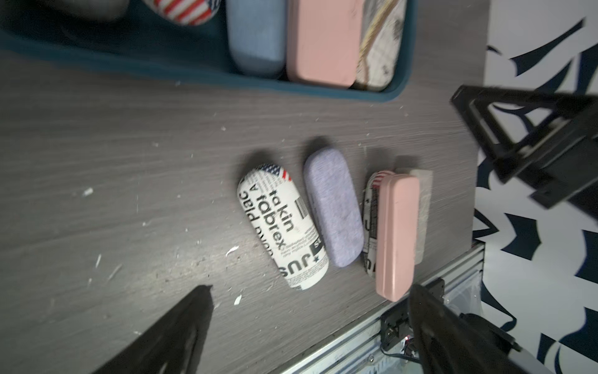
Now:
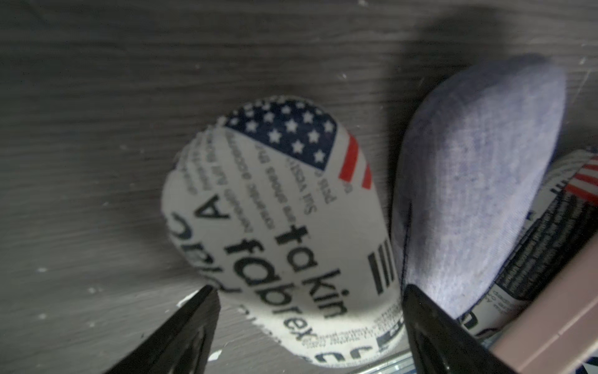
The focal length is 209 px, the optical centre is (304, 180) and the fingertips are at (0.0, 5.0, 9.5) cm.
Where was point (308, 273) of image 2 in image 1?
[278, 206]
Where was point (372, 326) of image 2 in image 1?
[305, 236]
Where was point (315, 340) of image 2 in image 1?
[285, 249]
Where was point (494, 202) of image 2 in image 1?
[331, 185]
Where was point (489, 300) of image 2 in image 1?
[370, 247]
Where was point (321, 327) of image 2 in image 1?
[286, 238]
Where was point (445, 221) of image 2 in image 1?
[318, 193]
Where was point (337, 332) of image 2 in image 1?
[293, 241]
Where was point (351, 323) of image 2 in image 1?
[296, 234]
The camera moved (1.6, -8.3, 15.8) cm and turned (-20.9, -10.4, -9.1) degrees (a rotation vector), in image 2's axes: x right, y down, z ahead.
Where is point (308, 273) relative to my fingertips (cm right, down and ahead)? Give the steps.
Same point in image 1: (278, 206)
Lens distortion: small
Without the rotation = (278, 206) rotated by (20.9, 10.4, 9.1) degrees = (319, 127)
Disparity in y = 127 - 273 = -146 px
Pixels from centre = 127 - 180 = -53 px
Depth = (focal length × move down - pixels from centre × move ahead) / disparity = (209 × (-8.3) - (-53) × 15.8) / (-146) = (-1734.7 - (-837.4)) / (-146) = -897.3 / (-146) = 6.1 cm
Right of the camera = (x - centre x) × depth / focal length = (308 - 304) × 6.1 / 209 = 0.1 cm
Down from the camera = (y - centre y) × depth / focal length = (273 - 180) × 6.1 / 209 = 2.7 cm
From the fingertips = (right, down, depth) - fingertips = (0.1, 2.7, 6.1) - (0.0, 5.0, 9.5) = (0.1, -2.3, -3.4) cm
Between the fingers? no
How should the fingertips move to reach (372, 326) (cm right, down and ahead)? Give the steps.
Same point in image 1: (305, 236)
Lens distortion: small
Without the rotation = (305, 236) rotated by (20.9, 10.4, 9.1) degrees = (340, 161)
Disparity in y = 161 - 326 = -165 px
Pixels from centre = 161 - 180 = -19 px
Depth = (focal length × move down - pixels from centre × move ahead) / disparity = (209 × (-8.3) - (-19) × 15.8) / (-165) = (-1734.7 - (-300.2)) / (-165) = -1434.5 / (-165) = 8.7 cm
Right of the camera ≈ 2.8 cm
Down from the camera ≈ 5.7 cm
From the fingertips = (right, down, depth) - fingertips = (2.8, 5.7, 8.7) - (0.0, 5.0, 9.5) = (2.8, 0.7, -0.8) cm
Between the fingers? maybe
